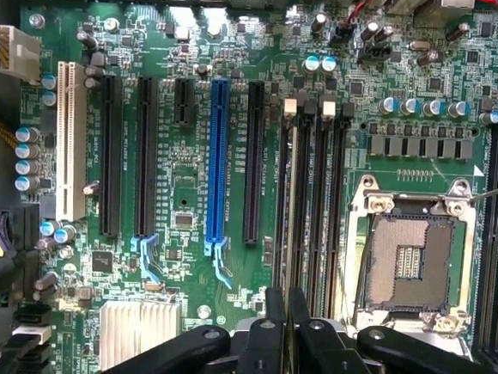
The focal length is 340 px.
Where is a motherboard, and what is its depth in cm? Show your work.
Location: (225, 155)
Edges: (19, 187), (483, 191)
Span in the image = √((483 − 19)² + (191 − 187)²) = 464 px
Real span ≈ 27.0 cm
Distance from the camera = focal length × real span / span in the image = 340 × 27.0 / 464 = 19.8 cm
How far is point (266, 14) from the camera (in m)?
0.193
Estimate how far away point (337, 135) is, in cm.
19.5
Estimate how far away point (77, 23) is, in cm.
19.1
